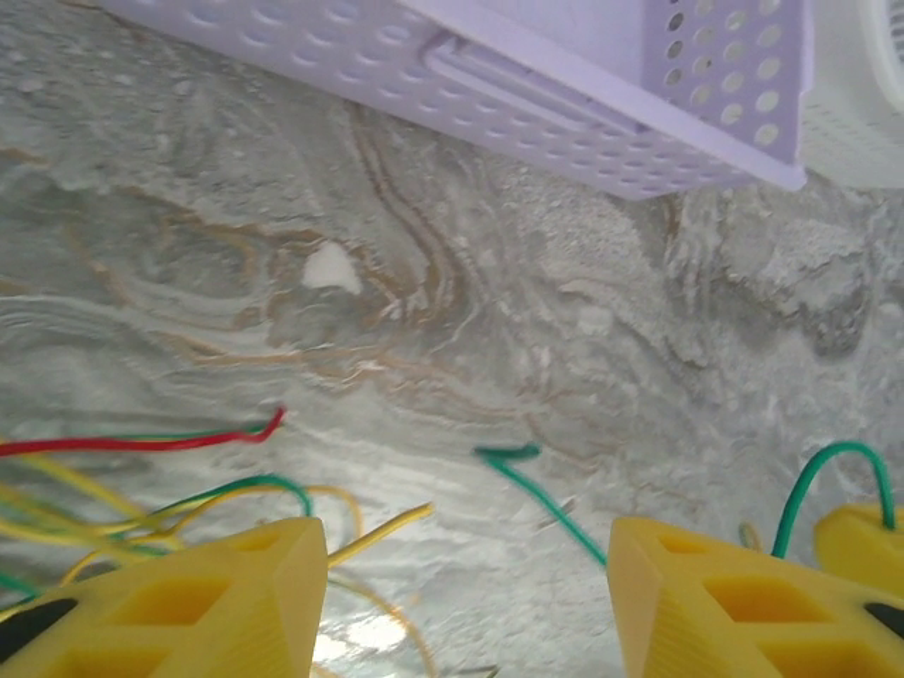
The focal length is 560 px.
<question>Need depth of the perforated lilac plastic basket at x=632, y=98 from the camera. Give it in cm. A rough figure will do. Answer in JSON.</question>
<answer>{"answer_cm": 16}</answer>
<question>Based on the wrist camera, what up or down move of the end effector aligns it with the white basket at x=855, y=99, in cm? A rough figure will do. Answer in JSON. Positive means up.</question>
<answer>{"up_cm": 6}</answer>
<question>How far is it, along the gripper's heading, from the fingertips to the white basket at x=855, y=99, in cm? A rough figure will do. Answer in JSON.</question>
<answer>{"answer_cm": 20}</answer>
